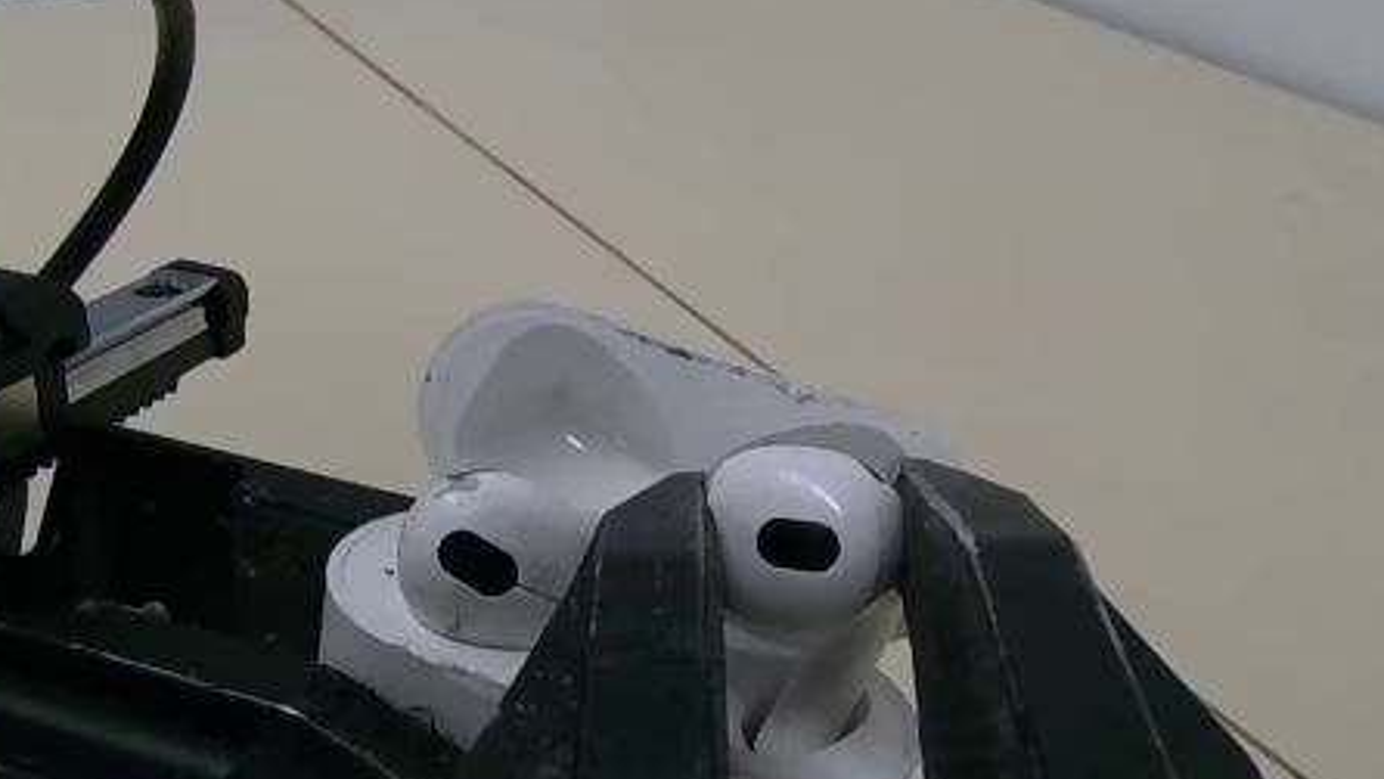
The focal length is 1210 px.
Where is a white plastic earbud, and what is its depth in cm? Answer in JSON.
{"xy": [491, 544], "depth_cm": 10.3}
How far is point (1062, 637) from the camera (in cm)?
7.1
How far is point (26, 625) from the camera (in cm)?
10.4
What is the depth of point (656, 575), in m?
0.08
